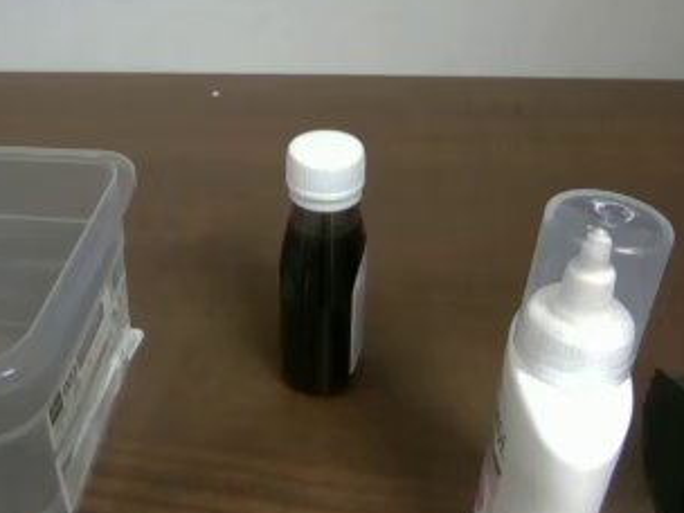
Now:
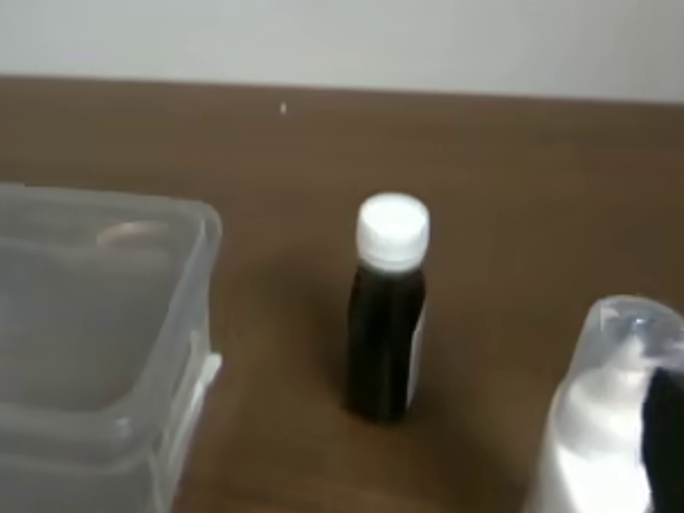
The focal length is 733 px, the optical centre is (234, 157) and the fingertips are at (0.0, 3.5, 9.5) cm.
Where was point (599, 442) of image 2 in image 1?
[566, 361]
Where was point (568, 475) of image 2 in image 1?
[531, 403]
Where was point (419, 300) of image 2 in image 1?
[358, 249]
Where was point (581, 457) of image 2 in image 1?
[546, 382]
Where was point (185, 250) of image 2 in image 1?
[93, 200]
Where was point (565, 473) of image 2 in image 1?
[528, 400]
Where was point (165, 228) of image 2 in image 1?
[71, 178]
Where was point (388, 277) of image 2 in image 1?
[322, 220]
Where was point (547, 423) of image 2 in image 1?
[506, 352]
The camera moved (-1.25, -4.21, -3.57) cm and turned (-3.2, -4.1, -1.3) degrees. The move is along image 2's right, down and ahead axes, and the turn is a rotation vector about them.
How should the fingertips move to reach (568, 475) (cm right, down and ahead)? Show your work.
Match in image 1: (531, 403)
Lens distortion: small
Without the rotation = (531, 403) rotated by (3.2, 4.1, 1.3) degrees = (583, 373)
Disparity in y = 373 − 475 = -102 px
Pixels from centre = 373 − 157 = 216 px
Depth = (focal length × move down − pixels from centre × move ahead) / disparity = (733 × (-4.21) − 216 × (-3.57)) / (-102) = (-3085.93 − (-771.12)) / (-102) = -2314.81 / (-102) = 22.7 cm
Right of the camera ≈ 10.5 cm
Down from the camera ≈ 10.0 cm
Offset = (right, down, depth) − fingertips = (10.5, 10.0, 22.7) − (0.0, 3.5, 9.5) = (10.5, 6.5, 13.2) cm
Between the fingers? no
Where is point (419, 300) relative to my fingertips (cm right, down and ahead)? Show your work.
Match in image 1: (358, 249)
Lens distortion: small
Without the rotation = (358, 249) rotated by (3.2, 4.1, 1.3) degrees = (410, 212)
Disparity in y = 212 − 300 = -88 px
Pixels from centre = 212 − 157 = 55 px
Depth = (focal length × move down − pixels from centre × move ahead) / disparity = (733 × (-4.21) − 55 × (-3.57)) / (-88) = (-3085.93 − (-196.35)) / (-88) = -2889.58 / (-88) = 32.8 cm
Right of the camera = (x − centre x) × depth / focal length = (419 − 234) × 32.8 / 733 = 8.3 cm
Down from the camera = (y − centre y) × depth / focal length = (300 − 157) × 32.8 / 733 = 6.4 cm
Offset = (right, down, depth) − fingertips = (8.3, 6.4, 32.8) − (0.0, 3.5, 9.5) = (8.3, 2.9, 23.3) cm
Between the fingers? no
